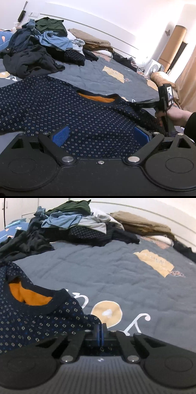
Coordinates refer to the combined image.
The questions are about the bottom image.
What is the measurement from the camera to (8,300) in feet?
0.566

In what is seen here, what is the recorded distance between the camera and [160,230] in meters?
0.830

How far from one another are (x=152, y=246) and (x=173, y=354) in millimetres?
784

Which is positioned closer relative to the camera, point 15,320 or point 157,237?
point 15,320

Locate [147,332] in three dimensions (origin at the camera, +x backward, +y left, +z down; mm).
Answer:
(-183, -91, 65)

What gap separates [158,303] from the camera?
24.3 centimetres

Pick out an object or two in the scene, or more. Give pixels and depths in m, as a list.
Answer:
- collar (29,296): 0.191 m
- grey quilt (132,273): 0.335 m
- sweater (26,326): 0.131 m

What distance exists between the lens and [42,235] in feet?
1.497

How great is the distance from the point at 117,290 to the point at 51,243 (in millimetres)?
405

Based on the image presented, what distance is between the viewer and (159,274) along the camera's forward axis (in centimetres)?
36.7

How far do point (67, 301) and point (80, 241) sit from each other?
15.62 inches

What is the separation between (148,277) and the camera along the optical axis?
1.095 ft

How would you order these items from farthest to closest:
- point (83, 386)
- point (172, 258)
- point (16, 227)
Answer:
point (16, 227) > point (172, 258) > point (83, 386)

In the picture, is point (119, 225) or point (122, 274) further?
point (119, 225)

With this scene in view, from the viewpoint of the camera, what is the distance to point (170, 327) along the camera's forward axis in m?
0.192

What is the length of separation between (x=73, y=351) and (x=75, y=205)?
0.803 metres

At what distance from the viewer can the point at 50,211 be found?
53.9 centimetres

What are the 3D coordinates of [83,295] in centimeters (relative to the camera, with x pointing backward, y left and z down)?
(-23.3, 2.9, -0.1)
